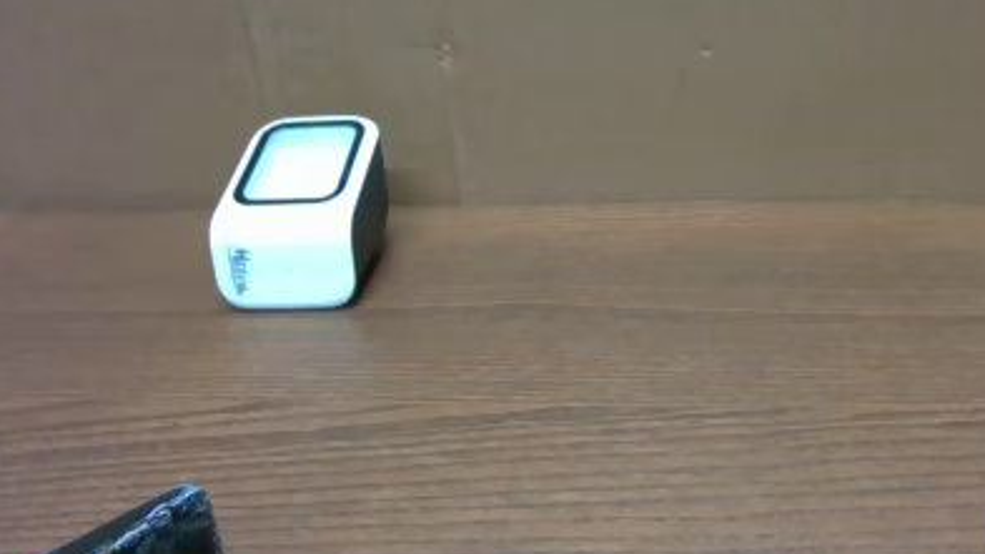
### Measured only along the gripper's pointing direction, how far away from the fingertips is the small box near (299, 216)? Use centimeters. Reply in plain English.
38.4 cm from the fingertips.

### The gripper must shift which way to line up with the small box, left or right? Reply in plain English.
Pretty sure it's left.

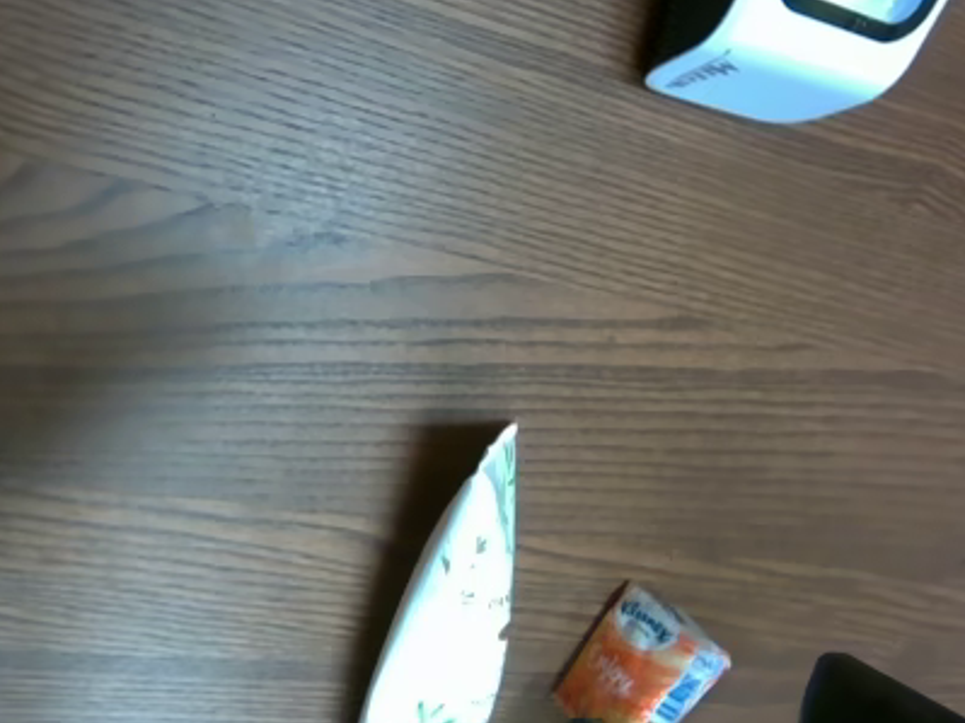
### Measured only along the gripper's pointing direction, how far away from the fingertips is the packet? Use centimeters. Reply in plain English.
21.4 cm from the fingertips.

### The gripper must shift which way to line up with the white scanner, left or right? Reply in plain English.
Pretty sure it's right.

